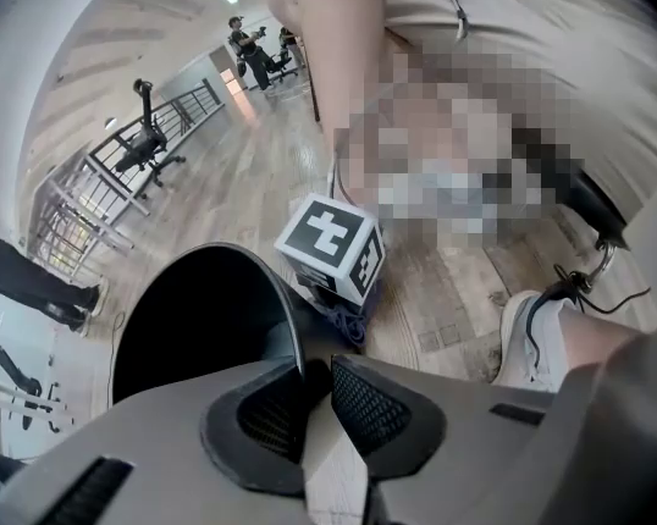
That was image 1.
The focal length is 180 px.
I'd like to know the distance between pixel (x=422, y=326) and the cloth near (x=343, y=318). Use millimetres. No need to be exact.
137
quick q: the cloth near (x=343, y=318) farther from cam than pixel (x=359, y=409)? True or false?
True.
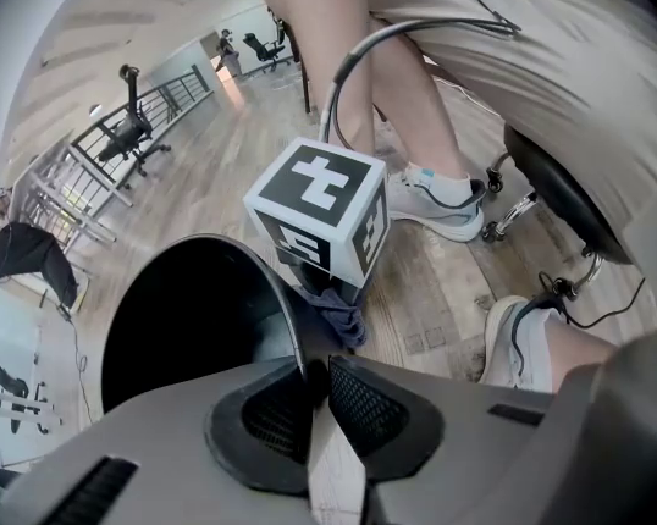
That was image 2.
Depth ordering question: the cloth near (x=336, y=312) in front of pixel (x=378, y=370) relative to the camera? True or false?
False.
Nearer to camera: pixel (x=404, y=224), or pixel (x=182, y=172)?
pixel (x=404, y=224)
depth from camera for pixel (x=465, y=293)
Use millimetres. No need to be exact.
294
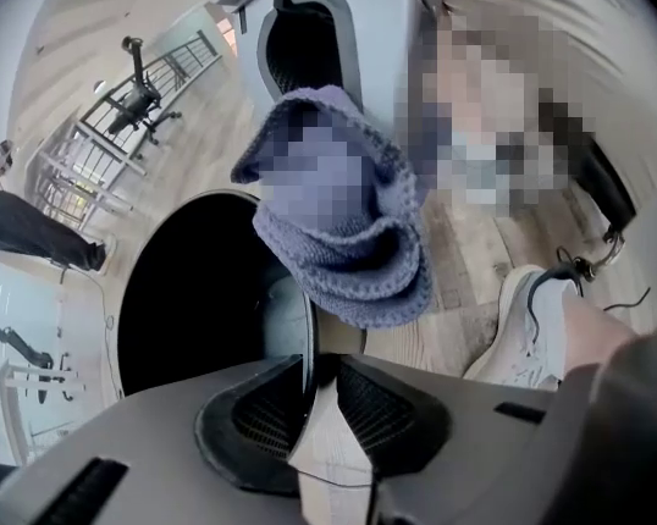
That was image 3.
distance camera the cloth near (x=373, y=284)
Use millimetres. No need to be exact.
76
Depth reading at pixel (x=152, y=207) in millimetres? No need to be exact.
711
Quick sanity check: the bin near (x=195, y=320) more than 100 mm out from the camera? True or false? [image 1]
True.
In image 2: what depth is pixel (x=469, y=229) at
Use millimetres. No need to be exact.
314
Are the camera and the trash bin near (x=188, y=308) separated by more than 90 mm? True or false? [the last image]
True.
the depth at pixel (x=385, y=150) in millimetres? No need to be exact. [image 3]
63
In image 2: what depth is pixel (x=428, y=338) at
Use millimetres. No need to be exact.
276
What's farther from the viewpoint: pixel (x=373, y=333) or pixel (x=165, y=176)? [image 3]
pixel (x=165, y=176)
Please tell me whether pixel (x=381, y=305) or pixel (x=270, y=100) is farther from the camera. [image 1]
pixel (x=270, y=100)
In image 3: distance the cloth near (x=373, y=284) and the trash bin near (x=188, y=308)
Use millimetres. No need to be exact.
205
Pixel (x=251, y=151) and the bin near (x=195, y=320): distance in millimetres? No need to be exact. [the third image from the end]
1045
